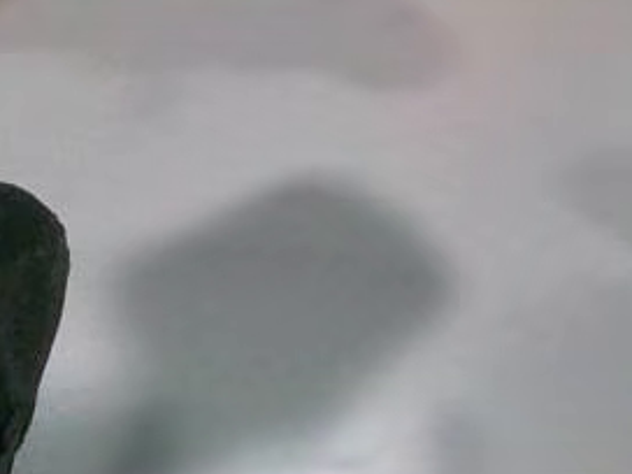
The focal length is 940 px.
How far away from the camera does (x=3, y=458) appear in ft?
0.271

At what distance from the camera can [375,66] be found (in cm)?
44.1

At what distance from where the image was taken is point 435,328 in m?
0.321

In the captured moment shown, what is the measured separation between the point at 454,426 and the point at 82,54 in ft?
0.778

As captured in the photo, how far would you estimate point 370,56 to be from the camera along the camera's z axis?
44.7 centimetres

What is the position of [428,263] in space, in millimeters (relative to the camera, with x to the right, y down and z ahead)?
(40, 9, 345)

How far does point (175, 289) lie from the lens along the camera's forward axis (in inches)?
12.57

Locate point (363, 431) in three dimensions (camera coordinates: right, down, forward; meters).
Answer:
(0.014, 0.057, 0.285)

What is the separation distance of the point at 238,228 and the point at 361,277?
49 millimetres

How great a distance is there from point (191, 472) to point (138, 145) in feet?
0.503

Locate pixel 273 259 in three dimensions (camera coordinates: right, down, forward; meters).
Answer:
(-0.016, 0.007, 0.337)

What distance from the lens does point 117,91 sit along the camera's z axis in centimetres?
40.0

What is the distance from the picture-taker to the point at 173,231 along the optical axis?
0.340 metres

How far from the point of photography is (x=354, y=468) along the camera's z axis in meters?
0.275

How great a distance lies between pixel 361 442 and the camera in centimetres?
28.1

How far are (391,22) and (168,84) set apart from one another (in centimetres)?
12.9

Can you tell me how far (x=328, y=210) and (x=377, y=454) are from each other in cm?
11.0

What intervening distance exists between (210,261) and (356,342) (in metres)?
0.060
